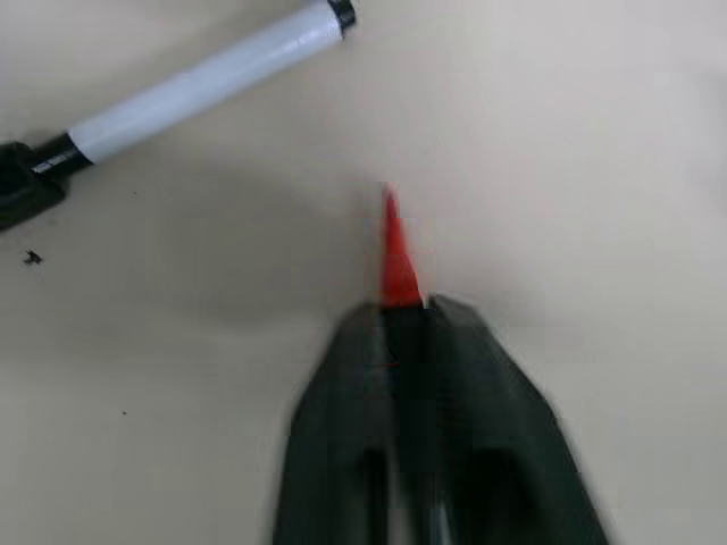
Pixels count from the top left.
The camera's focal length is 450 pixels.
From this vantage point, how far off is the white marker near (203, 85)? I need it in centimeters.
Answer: approximately 10.8 centimetres
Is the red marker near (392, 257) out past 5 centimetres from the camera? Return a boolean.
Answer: true
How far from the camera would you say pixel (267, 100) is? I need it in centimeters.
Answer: approximately 11.2 centimetres
